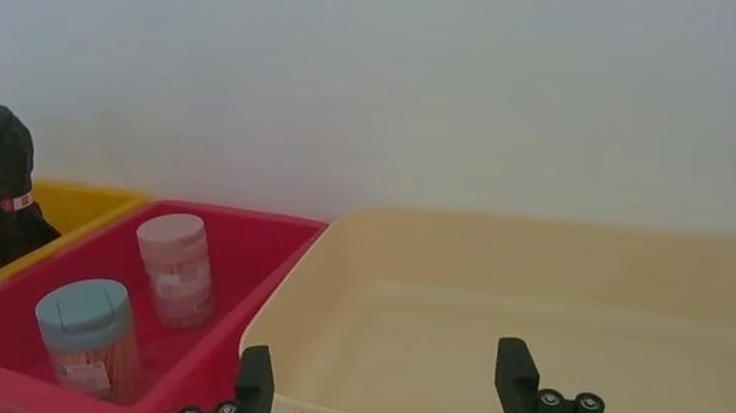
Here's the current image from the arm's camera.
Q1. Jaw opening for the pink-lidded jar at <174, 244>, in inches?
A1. 1.8 inches.

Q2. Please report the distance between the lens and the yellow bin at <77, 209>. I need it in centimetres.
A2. 53.4 centimetres.

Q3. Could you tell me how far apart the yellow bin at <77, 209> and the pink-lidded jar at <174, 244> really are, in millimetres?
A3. 206 millimetres.

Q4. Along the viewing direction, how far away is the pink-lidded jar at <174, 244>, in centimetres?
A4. 39.5 centimetres.

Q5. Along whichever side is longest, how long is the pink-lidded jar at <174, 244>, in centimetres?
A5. 9.0 centimetres.

